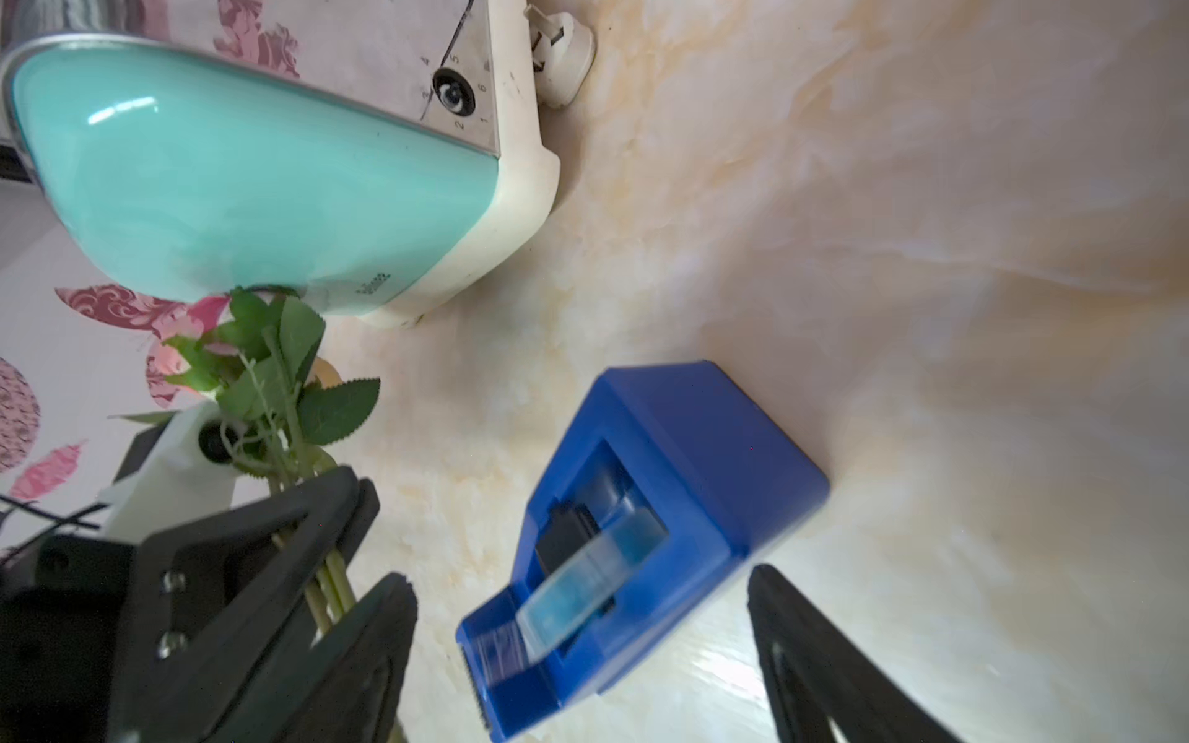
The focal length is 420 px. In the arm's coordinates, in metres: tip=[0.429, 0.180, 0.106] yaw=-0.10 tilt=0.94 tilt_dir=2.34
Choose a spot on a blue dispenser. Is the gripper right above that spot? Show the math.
Blue dispenser: pixel (675, 452)
Where the gripper would land: (651, 564)
Error right in the image ≈ 0.007 m
Error up in the image ≈ 0.028 m
Image right, in the arm's axes = (cos(yaw), sin(yaw)) = (cos(-0.10), sin(-0.10)) = (0.995, -0.100)
Image up, in the arm's axes = (-sin(yaw), cos(yaw)) = (0.100, 0.995)
Move = error right × image right + error up × image up = 0.007 × (0.995, -0.100) + 0.028 × (0.100, 0.995) = (0.010, 0.027) m
New position = tip + move = (0.429, 0.180) + (0.010, 0.027) = (0.439, 0.207) m
Length of the move = √(0.010² + 0.027²) = 0.029 m
Lined up (within 0.02 m)? 0.029 ≥ 0.02, so no
